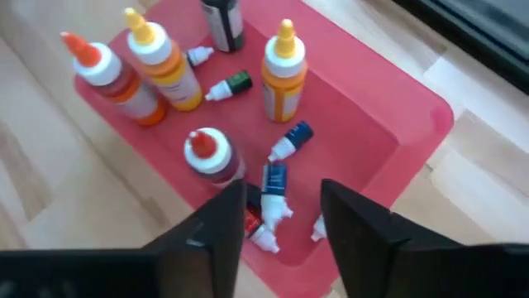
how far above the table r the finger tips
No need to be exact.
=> 0.15 m.
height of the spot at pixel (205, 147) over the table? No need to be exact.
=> 0.10 m.
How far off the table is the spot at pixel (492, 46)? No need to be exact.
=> 0.02 m.
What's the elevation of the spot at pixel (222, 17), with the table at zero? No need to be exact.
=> 0.05 m.
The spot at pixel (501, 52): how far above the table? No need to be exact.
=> 0.02 m.
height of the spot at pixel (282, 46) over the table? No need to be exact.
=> 0.10 m.
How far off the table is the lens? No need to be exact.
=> 0.26 m.
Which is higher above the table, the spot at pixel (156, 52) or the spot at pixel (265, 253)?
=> The spot at pixel (156, 52).
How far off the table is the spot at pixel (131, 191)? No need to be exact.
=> 0.00 m.
